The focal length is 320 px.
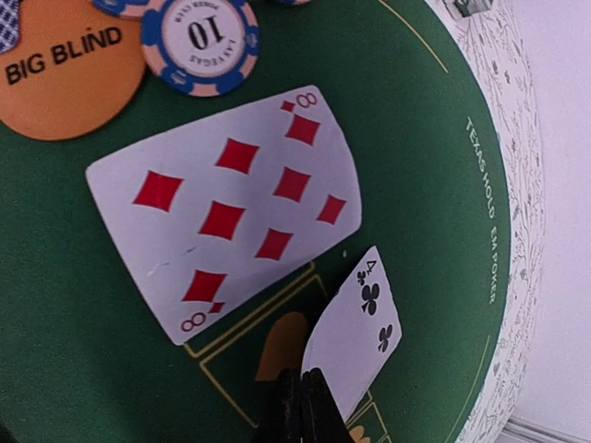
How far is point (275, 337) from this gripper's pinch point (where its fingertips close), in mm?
21

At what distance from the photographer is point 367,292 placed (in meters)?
0.133

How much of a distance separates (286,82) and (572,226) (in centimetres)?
47.0

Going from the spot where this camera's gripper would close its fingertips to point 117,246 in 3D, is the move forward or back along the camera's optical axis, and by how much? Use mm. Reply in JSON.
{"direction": "back", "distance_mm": 19}

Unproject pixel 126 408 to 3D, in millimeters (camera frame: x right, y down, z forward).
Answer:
(-55, 61, 78)

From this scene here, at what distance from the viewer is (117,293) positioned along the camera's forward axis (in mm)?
78

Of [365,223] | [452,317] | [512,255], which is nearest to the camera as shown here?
[365,223]

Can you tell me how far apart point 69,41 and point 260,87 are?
63 mm

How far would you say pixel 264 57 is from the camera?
0.098 metres

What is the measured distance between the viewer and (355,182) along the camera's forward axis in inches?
4.68

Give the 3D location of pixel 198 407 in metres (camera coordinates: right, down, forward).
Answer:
(-0.035, 0.066, 0.093)

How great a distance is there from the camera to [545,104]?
1.064 ft

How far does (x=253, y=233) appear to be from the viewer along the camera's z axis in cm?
9.6

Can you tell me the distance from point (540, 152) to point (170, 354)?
47.9 centimetres

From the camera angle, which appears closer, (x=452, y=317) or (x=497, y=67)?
(x=452, y=317)

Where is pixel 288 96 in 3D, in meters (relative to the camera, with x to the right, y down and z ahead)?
(-0.003, -0.043, 0.104)

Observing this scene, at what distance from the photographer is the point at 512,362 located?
1.127 ft

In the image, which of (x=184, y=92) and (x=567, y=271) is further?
(x=567, y=271)

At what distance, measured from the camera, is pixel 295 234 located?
0.345 feet

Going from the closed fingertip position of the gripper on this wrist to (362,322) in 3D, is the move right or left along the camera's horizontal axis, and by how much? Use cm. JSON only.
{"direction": "right", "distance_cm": 2.7}

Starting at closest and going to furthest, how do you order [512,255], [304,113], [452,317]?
[304,113] → [452,317] → [512,255]

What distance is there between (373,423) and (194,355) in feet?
0.401

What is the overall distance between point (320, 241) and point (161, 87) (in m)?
0.075

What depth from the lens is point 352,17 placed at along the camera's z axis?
0.121 metres

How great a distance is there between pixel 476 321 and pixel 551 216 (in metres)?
0.284

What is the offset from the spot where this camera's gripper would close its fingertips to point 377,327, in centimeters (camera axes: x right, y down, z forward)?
(3.6, -0.2, 4.6)
